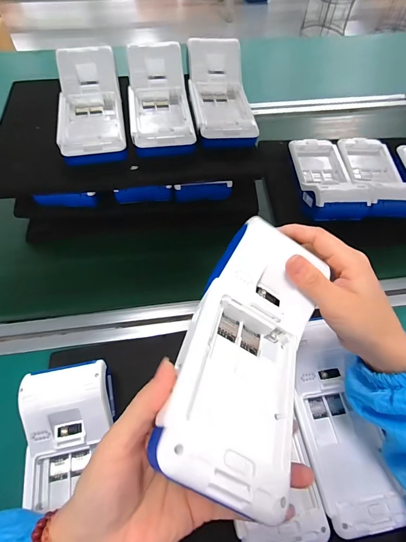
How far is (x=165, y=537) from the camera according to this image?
175mm

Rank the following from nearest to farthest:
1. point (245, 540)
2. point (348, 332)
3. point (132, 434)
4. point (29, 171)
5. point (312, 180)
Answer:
point (132, 434), point (348, 332), point (245, 540), point (29, 171), point (312, 180)

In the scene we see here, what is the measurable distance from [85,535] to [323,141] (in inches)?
23.89

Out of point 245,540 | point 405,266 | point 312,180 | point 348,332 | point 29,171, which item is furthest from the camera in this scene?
point 405,266

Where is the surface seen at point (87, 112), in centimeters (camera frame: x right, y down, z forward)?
(-15.8, -21.8, 43.8)

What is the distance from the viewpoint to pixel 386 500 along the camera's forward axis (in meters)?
0.285

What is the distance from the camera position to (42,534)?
182 millimetres

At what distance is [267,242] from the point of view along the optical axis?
244mm

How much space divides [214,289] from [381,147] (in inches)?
19.87

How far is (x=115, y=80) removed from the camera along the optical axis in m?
0.442

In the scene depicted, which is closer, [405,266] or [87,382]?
[87,382]

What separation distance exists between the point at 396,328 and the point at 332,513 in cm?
17.5

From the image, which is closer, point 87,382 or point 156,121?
point 87,382

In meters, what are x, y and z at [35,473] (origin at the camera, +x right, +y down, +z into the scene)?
(-0.152, 0.184, 0.289)

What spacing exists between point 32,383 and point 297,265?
257 millimetres

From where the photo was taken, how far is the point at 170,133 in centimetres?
39.6

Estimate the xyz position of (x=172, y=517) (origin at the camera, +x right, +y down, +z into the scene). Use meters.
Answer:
(-0.017, 0.139, 0.179)

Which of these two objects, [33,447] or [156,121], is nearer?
[33,447]

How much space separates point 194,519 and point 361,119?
830 mm

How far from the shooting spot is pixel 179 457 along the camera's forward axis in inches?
5.92

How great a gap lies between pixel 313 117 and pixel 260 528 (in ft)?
2.524

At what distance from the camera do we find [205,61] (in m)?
0.464

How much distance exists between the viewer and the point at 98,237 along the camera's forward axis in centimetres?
50.4
